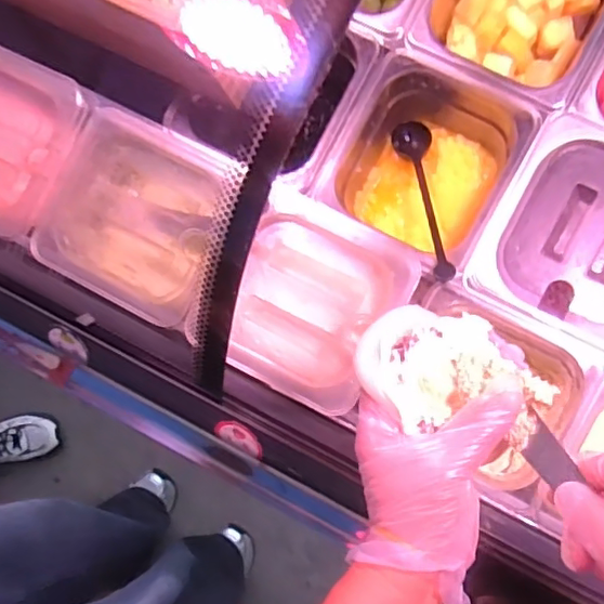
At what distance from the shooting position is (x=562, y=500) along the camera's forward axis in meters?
0.327

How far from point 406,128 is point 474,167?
0.081m

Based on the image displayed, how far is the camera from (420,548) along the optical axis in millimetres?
324

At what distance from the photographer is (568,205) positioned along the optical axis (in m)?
0.553

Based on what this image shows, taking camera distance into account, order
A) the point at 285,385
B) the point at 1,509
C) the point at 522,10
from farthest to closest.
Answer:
1. the point at 1,509
2. the point at 522,10
3. the point at 285,385

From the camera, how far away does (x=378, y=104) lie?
1.986ft

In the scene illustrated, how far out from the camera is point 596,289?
21.00 inches

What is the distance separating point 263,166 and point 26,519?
2.519 ft

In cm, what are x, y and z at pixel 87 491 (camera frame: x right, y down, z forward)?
(-52.2, 48.2, 152.9)

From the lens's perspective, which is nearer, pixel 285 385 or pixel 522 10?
pixel 285 385

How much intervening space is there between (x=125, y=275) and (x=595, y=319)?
0.454 m

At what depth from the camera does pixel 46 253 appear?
25.51 inches

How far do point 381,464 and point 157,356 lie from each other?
0.974 ft

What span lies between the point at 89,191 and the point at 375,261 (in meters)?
0.302

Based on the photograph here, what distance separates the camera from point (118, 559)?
3.955ft

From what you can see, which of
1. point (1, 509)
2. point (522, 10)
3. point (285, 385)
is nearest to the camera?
point (285, 385)

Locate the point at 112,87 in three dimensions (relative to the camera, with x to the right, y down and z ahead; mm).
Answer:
(-228, -251, 867)

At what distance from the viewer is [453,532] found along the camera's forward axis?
12.91 inches

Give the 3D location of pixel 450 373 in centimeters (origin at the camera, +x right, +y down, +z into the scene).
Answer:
(9.2, 4.7, 36.9)

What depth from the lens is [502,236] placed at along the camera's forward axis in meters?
0.557

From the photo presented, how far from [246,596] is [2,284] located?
1032 mm
